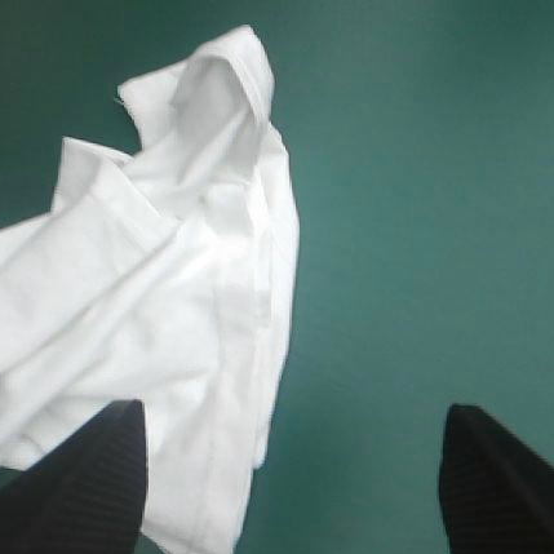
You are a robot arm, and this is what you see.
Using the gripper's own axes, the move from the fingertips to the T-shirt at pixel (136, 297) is 8.9cm to the left, 6.5cm down and 23.4cm forward.
